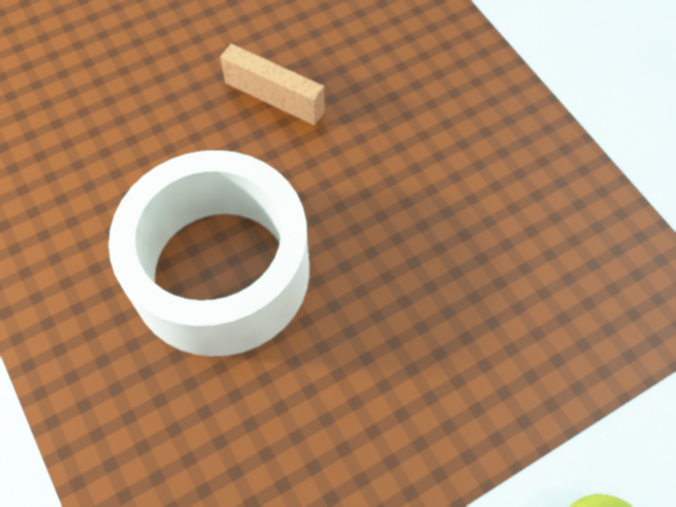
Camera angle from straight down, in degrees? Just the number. 26
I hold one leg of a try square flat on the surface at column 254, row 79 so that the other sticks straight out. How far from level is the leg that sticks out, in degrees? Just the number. 0
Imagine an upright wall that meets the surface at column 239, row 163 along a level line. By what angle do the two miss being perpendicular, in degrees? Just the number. 0
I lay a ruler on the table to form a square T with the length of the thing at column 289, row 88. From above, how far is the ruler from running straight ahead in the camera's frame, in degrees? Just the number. 30
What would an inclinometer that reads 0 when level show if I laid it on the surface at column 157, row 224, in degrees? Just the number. 90
